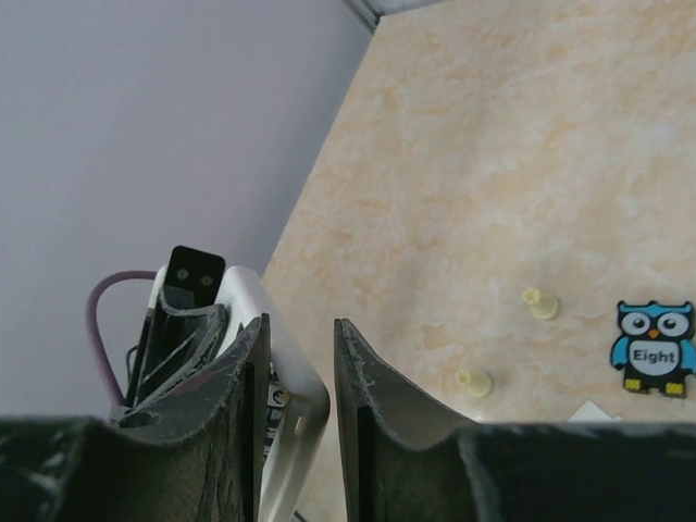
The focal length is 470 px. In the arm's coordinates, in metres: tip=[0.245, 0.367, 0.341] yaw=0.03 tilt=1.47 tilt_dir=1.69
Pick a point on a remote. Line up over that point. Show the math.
Remote: pixel (289, 381)
Where the gripper would land: (586, 466)
Error right in the image ≈ -0.002 m
Error up in the image ≈ -0.017 m (measured parallel to the ground, though from here the point appears above the landing spot)
Image right, in the arm's axes = (cos(yaw), sin(yaw)) = (cos(0.03), sin(0.03)) = (1.000, 0.030)
Image up, in the arm's axes = (-sin(yaw), cos(yaw)) = (-0.030, 1.000)
Move = error right × image right + error up × image up = -0.002 × (1.000, 0.030) + (-0.017) × (-0.030, 1.000) = (-0.001, -0.017) m
Goal = tip + move = (0.245, 0.367) + (-0.001, -0.017) = (0.244, 0.350) m
Length of the move = √((-0.001)² + (-0.017)²) = 0.017 m
Already lined up (within 0.02 m)? 0.017 < 0.02, so yes
